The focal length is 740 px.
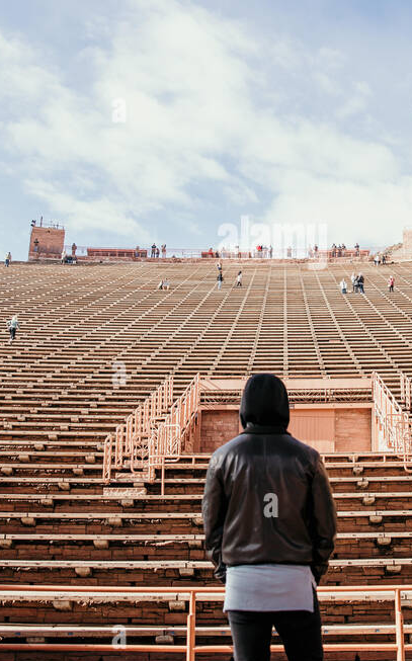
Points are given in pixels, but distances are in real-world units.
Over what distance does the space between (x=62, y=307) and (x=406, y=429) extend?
2041cm

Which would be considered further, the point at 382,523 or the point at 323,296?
the point at 323,296

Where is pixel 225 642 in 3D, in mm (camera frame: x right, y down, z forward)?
(213, 3145, 7633)

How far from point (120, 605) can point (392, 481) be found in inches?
183

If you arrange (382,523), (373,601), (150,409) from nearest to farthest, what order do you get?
(373,601), (382,523), (150,409)

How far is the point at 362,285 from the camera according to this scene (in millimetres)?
34151

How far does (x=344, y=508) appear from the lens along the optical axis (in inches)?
373

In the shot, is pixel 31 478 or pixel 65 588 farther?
pixel 31 478

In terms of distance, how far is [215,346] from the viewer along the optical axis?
22217mm

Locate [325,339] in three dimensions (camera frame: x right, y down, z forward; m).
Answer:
(3.77, 0.28, 22.86)

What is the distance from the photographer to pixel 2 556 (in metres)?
9.02

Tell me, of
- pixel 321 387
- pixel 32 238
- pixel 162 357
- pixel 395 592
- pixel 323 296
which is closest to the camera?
pixel 395 592

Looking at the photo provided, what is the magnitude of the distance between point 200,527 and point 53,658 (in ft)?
8.25

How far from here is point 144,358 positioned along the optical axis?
2070 centimetres

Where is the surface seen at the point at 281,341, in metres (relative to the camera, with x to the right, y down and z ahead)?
(2.38, 0.34, 22.68)

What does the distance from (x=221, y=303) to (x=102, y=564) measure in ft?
76.1

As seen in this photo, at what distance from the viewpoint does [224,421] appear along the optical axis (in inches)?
669

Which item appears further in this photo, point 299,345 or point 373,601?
point 299,345

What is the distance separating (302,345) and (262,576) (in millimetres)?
19295

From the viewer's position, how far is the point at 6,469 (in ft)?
37.0

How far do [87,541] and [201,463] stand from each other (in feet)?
11.4

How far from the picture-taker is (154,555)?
28.6 feet

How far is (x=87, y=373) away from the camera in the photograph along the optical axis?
19.3 metres
